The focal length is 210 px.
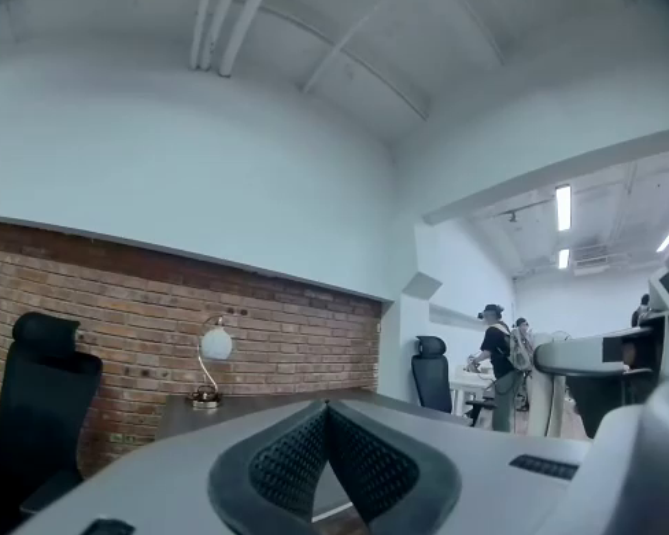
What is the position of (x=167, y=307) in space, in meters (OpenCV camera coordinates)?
(-0.785, 0.167, 0.799)

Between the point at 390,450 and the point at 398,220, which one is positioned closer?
the point at 390,450

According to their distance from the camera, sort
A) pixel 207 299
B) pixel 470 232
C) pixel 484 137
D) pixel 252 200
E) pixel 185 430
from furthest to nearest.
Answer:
pixel 470 232 → pixel 484 137 → pixel 252 200 → pixel 207 299 → pixel 185 430

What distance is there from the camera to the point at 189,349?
2.652ft

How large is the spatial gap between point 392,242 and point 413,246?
0.697ft

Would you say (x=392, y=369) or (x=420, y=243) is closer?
(x=392, y=369)

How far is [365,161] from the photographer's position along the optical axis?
1778 mm

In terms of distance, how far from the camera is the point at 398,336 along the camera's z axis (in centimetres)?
144.4

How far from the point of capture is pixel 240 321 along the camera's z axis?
39.08 inches

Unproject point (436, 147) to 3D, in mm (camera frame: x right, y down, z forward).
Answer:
(912, -1102, 1690)

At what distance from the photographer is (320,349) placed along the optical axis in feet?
4.03

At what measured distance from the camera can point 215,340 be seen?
28.50 inches

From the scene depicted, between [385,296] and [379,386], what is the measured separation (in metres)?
0.70

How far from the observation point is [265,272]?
1059 mm

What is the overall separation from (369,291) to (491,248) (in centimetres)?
414.4

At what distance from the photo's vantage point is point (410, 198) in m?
1.81

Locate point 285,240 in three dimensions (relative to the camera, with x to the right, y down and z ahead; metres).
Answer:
(-0.264, -0.149, 1.119)

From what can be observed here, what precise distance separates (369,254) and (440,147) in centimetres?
120.9

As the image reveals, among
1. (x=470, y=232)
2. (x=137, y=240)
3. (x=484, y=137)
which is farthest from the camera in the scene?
(x=470, y=232)

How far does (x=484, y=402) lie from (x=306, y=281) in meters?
1.68

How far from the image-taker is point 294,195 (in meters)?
1.23

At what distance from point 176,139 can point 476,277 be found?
3.89 m

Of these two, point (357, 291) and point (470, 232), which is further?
point (470, 232)
